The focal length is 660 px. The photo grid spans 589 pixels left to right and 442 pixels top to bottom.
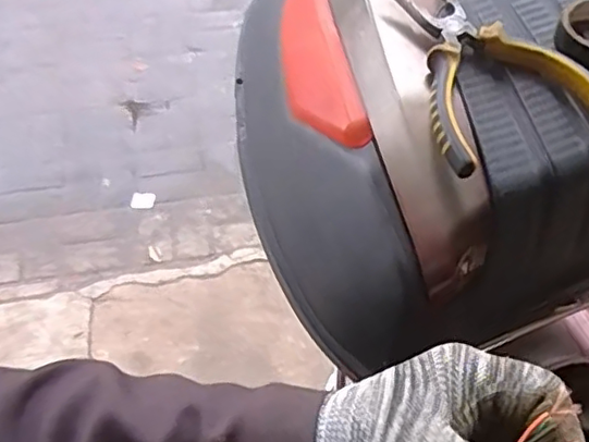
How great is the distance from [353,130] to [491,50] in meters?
0.098

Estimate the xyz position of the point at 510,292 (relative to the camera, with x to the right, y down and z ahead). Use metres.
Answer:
(0.148, 0.049, 0.438)

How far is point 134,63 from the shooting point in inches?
90.67

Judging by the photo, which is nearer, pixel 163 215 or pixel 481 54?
pixel 481 54

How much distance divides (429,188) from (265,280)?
140.0 cm

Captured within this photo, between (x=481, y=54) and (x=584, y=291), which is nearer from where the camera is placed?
(x=481, y=54)

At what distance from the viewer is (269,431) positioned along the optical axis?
0.895 feet

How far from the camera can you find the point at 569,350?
0.657 meters

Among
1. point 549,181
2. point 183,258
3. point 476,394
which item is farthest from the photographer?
point 183,258

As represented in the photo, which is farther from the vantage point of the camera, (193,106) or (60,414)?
(193,106)

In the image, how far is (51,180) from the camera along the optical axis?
2.035 m

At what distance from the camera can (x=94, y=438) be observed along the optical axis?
300mm

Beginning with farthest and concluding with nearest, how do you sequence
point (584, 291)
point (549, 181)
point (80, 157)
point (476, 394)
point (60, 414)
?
point (80, 157) > point (584, 291) > point (549, 181) > point (60, 414) > point (476, 394)

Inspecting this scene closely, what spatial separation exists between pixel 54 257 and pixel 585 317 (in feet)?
4.999

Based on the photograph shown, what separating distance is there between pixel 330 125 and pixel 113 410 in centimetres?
21.4

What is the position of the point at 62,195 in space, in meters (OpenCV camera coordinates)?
(-0.676, -0.073, 2.006)

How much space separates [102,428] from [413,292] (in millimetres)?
186

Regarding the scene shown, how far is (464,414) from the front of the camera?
263 mm

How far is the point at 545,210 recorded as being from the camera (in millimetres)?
390

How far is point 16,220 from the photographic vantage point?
6.399ft

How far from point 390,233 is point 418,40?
0.131m

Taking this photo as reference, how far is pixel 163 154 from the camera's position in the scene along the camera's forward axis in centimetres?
211.5

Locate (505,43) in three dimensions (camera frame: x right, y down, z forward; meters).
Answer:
(0.128, -0.108, 0.392)
